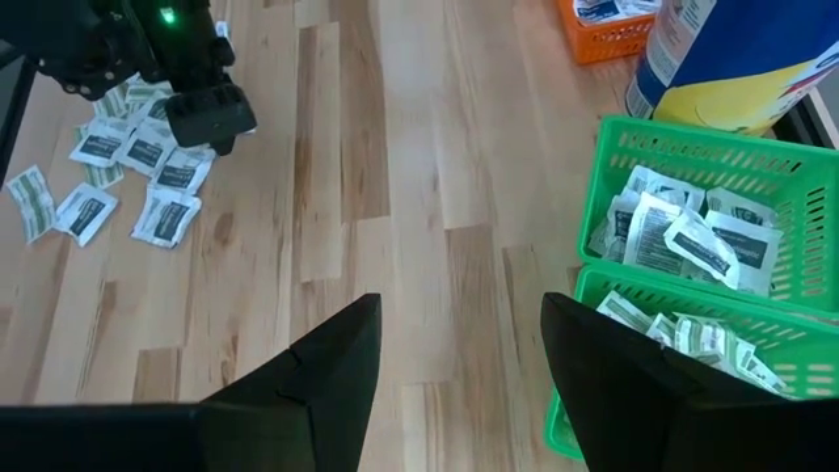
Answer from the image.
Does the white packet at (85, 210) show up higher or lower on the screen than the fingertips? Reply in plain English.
The white packet at (85, 210) is higher in the 2D image.
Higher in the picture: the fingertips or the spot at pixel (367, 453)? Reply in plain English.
The fingertips are higher in the picture.
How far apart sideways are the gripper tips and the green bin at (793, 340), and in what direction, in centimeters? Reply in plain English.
From here, 21.3cm to the right.
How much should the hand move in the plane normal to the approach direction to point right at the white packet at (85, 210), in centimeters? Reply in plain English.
The gripper should go 33.9cm to the left and 6.4cm down.
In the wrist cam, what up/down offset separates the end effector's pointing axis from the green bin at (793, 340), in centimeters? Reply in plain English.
Nudge it 9.5cm down.
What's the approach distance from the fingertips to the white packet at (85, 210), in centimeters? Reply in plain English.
About 28.9cm, forward only.
